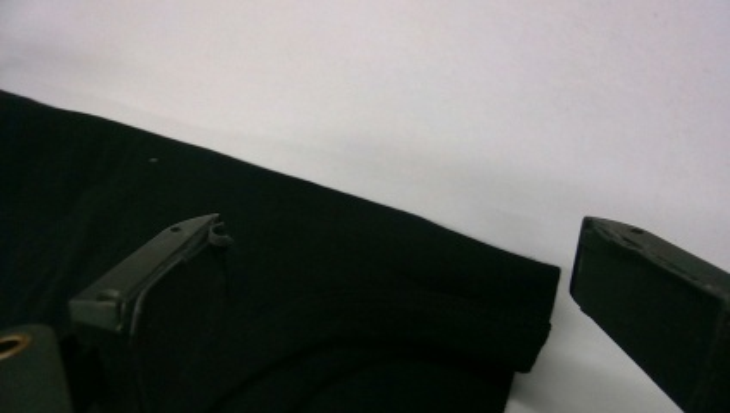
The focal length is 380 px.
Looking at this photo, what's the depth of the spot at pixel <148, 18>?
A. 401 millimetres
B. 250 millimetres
B

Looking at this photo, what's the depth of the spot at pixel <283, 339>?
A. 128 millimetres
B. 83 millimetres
A

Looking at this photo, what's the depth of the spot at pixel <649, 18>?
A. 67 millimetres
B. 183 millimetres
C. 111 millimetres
B

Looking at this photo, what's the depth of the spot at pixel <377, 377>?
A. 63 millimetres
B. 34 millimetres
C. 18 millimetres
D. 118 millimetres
D

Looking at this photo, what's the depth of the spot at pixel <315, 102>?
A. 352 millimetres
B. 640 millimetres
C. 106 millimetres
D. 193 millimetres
D

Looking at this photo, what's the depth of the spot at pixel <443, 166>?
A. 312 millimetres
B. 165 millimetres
B

